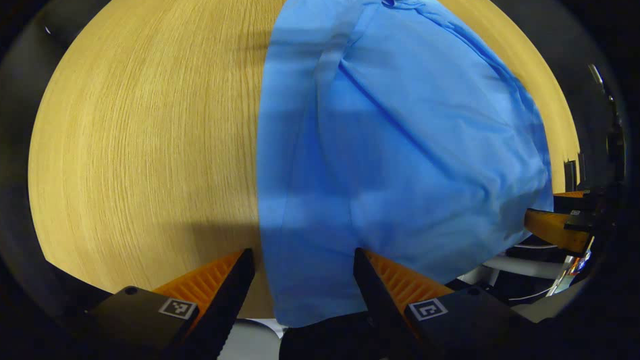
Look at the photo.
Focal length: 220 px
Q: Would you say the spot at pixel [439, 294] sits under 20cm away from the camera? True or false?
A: true
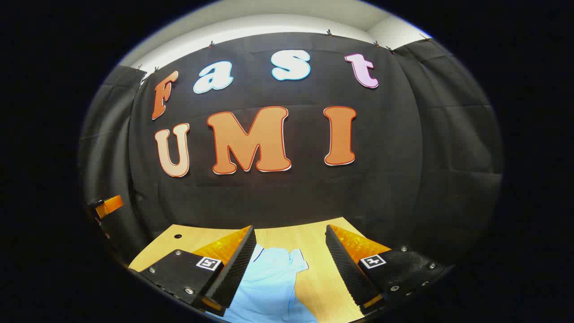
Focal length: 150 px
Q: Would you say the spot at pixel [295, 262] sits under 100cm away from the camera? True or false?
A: true
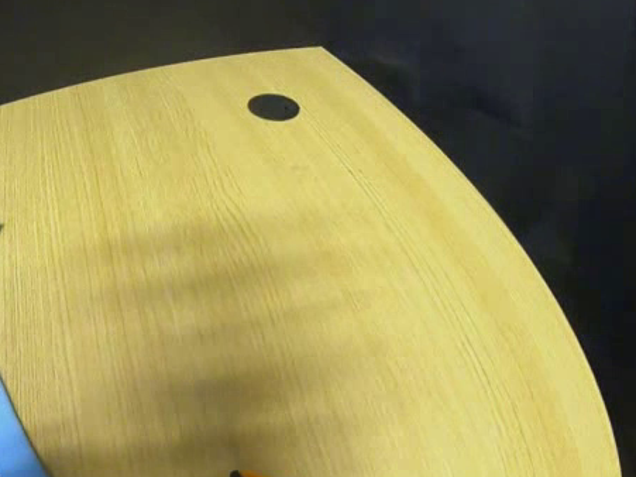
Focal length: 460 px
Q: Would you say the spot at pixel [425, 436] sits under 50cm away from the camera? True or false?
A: true
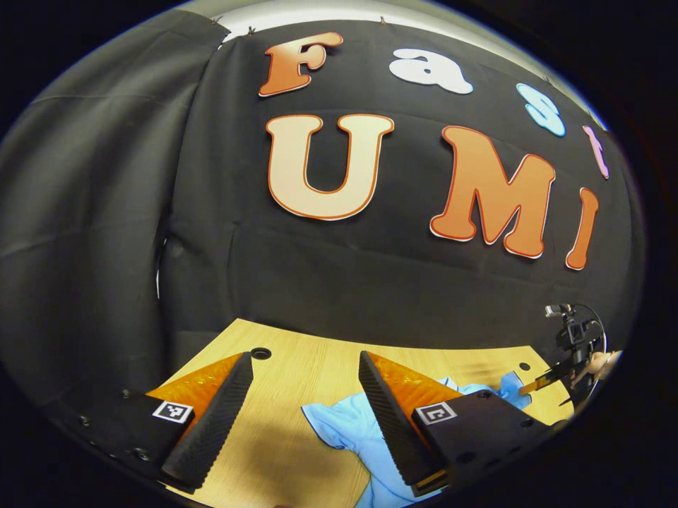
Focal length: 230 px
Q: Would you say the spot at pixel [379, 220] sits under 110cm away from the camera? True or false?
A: true
